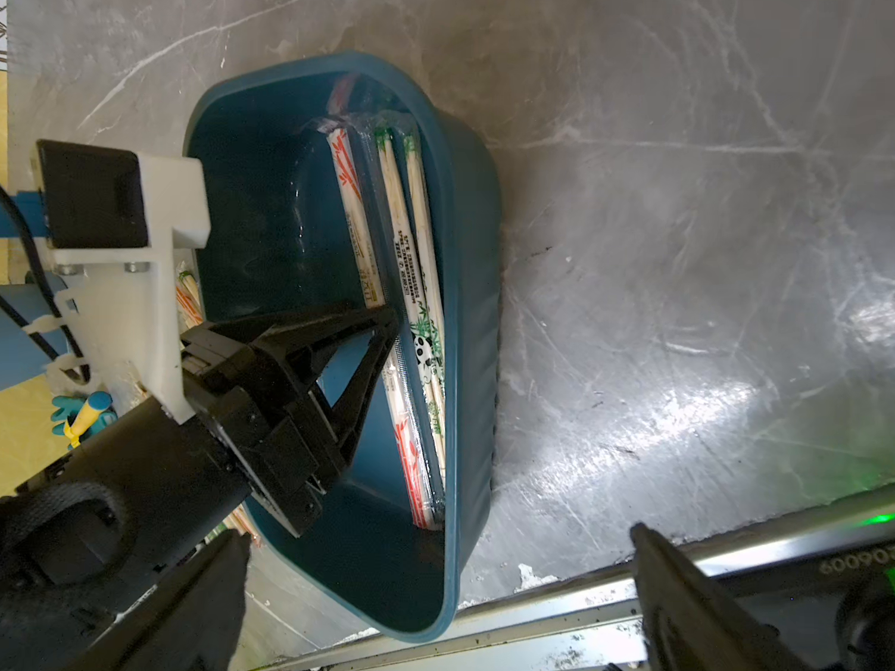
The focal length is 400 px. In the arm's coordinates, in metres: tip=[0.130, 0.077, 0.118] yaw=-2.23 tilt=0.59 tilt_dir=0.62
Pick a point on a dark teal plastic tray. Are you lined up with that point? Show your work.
Dark teal plastic tray: at (277, 261)
Going straight down, the gripper lands at: (562, 369)
Offset right in the image ~ -0.160 m
Offset up in the image ~ 0.038 m
Image right, in the arm's axes = (cos(yaw), sin(yaw)) = (cos(-2.23), sin(-2.23)) = (-0.612, -0.790)
Image up, in the arm's axes = (-sin(yaw), cos(yaw)) = (0.790, -0.612)
Move = offset right * image right + offset up * image up = -0.160 * (-0.612, -0.790) + 0.038 * (0.790, -0.612) = (0.128, 0.103) m
Goal = tip + move = (0.130, 0.077) + (0.128, 0.103) = (0.258, 0.180) m
Distance to move = sqrt(0.128**2 + 0.103**2) = 0.164 m
Lined up (within 0.02 m)? 0.164 >= 0.02, so no
